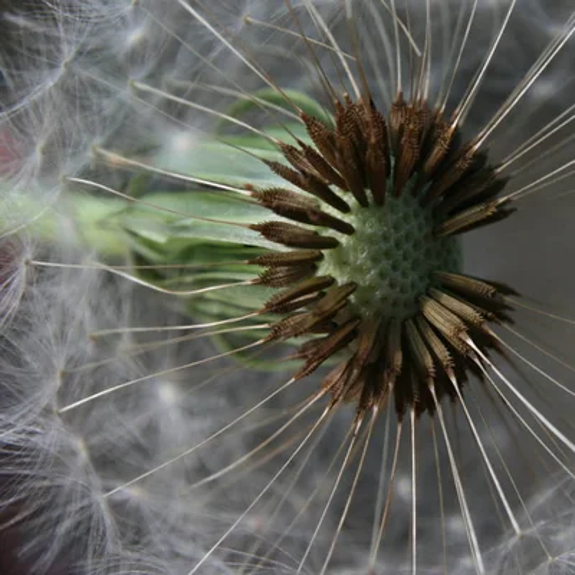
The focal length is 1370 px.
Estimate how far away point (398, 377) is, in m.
0.066
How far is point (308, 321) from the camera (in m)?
0.064
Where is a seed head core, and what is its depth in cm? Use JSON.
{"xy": [383, 253], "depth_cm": 6.4}
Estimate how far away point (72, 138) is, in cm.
6.6
